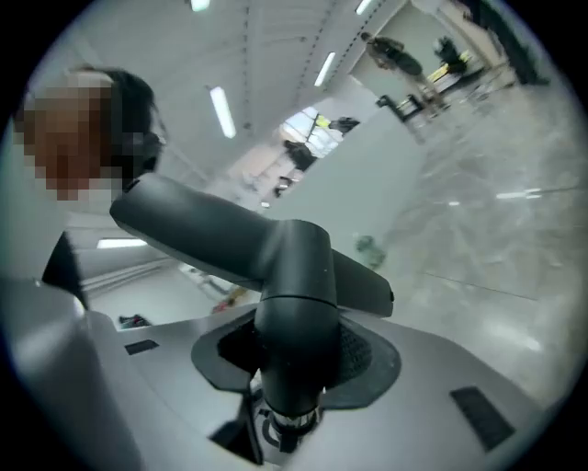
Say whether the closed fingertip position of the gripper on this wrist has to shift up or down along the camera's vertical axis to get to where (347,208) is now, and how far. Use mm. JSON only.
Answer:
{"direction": "up", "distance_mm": 202}

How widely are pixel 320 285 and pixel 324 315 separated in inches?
0.77

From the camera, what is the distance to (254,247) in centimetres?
10.1

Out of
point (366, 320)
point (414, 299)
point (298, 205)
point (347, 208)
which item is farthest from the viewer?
point (347, 208)

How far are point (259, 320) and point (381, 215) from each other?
0.929 metres

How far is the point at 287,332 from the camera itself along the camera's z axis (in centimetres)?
6.9

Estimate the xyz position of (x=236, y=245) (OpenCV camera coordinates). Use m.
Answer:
(-0.046, 0.007, 0.100)

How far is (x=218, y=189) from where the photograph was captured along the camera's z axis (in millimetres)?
3250

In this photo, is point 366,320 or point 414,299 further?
point 414,299

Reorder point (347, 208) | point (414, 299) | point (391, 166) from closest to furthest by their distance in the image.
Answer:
point (414, 299) < point (347, 208) < point (391, 166)

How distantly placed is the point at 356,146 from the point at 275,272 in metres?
0.910

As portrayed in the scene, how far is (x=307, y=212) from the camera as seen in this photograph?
2.055ft

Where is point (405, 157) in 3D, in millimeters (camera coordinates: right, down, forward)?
(904, -662, 897)

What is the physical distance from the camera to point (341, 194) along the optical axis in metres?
0.685

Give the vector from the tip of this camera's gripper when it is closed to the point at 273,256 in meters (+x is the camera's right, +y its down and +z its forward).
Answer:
(-0.011, -0.039, -0.007)

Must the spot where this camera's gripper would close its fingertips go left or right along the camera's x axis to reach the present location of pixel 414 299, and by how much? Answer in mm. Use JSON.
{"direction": "right", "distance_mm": 398}

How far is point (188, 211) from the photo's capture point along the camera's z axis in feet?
0.300

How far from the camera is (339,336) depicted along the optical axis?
0.260ft

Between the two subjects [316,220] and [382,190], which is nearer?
[316,220]

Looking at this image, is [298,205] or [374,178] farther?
[374,178]

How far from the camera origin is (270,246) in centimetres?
10.3

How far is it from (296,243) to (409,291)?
529 millimetres

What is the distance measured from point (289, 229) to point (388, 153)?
114.2 cm

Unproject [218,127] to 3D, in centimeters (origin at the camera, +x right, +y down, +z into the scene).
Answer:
(-176.3, -241.6, 235.0)

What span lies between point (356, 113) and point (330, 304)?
16.835ft

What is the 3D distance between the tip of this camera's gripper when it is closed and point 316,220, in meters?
0.561

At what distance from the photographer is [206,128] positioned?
2135mm
